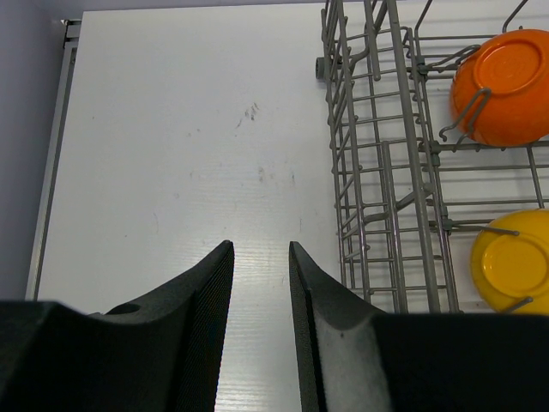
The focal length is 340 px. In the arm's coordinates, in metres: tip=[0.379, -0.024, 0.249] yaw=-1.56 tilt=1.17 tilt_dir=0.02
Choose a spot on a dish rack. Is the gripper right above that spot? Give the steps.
Dish rack: pixel (366, 81)
Going straight down, the gripper lands at: (272, 283)
Error right in the image ≈ 0.119 m
Error up in the image ≈ 0.252 m
Image right, in the arm's axes = (cos(yaw), sin(yaw)) = (cos(-1.56), sin(-1.56)) = (0.011, -1.000)
Image up, in the arm's axes = (-sin(yaw), cos(yaw)) = (1.000, 0.011)
Move = error right · image right + error up · image up = 0.119 · (0.011, -1.000) + 0.252 · (1.000, 0.011) = (0.253, -0.116) m
Target = tip + move = (0.379, -0.024) + (0.253, -0.116) = (0.632, -0.140) m
Distance to move = √(0.253² + (-0.116)²) = 0.278 m
Lined up (within 0.02 m)? 0.278 ≥ 0.02, so no
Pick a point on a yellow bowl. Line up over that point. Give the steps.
Yellow bowl: pixel (509, 263)
Going straight down, the gripper lands at: (272, 283)
Error right in the image ≈ 0.199 m
Error up in the image ≈ 0.010 m
Image right, in the arm's axes = (cos(yaw), sin(yaw)) = (cos(-1.56), sin(-1.56)) = (0.011, -1.000)
Image up, in the arm's axes = (-sin(yaw), cos(yaw)) = (1.000, 0.011)
Move = error right · image right + error up · image up = 0.199 · (0.011, -1.000) + 0.010 · (1.000, 0.011) = (0.012, -0.199) m
Target = tip + move = (0.379, -0.024) + (0.012, -0.199) = (0.391, -0.223) m
Distance to move = √(0.012² + (-0.199)²) = 0.199 m
Lined up before moving (within 0.02 m)? 0.199 ≥ 0.02, so no
